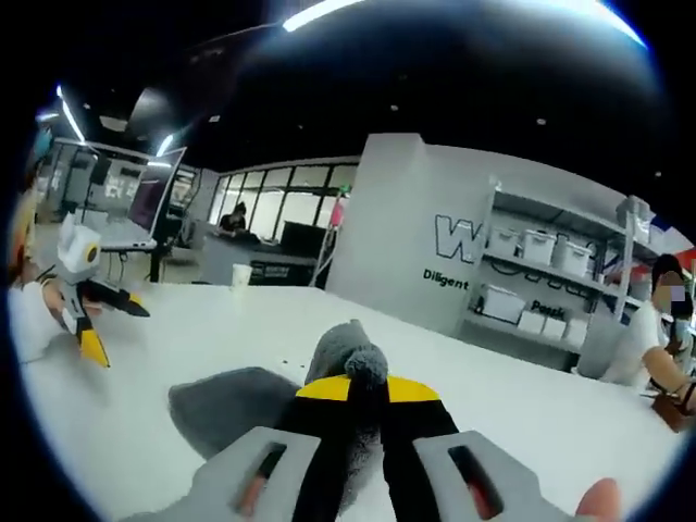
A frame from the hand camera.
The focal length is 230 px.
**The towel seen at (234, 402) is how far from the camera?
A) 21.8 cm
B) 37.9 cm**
A) 21.8 cm

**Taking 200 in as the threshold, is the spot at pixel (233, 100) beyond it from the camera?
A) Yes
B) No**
B) No

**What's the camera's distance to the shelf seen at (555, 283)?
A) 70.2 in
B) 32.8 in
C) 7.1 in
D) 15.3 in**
A) 70.2 in

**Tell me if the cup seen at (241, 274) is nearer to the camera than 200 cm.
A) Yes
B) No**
A) Yes

